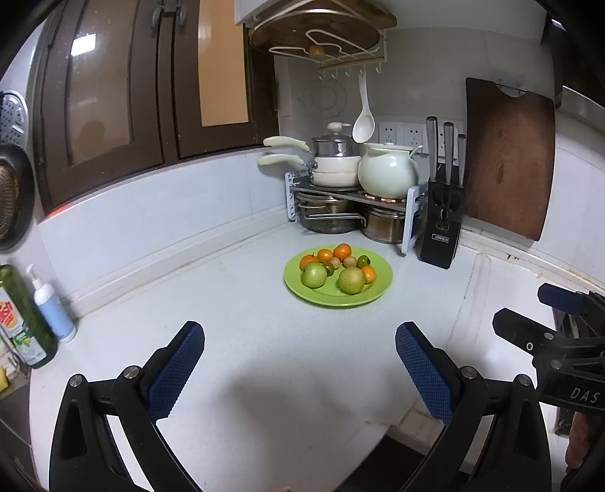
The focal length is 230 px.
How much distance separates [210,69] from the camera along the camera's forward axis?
48.1 cm

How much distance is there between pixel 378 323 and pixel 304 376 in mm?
152

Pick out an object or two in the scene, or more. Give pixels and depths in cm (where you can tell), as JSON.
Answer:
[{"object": "black knife block", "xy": [440, 227], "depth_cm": 45.7}, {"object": "pale kettle", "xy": [387, 170], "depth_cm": 47.2}, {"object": "leaning wooden cutting board", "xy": [511, 159]}, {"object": "green plate", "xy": [332, 300], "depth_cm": 39.2}]

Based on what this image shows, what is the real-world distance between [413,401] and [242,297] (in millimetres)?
348

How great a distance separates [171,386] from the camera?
72 millimetres

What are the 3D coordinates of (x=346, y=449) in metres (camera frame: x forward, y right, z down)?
(0.184, 0.050, 0.208)

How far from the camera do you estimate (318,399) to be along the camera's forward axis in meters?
0.25

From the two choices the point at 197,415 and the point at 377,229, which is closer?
the point at 197,415

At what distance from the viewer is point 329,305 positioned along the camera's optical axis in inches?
14.92

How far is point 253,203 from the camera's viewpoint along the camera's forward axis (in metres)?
0.67

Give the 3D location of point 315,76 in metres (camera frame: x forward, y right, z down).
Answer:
(0.578, 0.050, -0.575)

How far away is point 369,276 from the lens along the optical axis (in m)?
0.43

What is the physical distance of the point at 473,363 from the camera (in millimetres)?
248

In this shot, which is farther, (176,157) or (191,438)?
(176,157)

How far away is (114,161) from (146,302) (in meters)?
0.36

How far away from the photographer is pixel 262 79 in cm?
59.8

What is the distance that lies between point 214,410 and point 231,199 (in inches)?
20.75
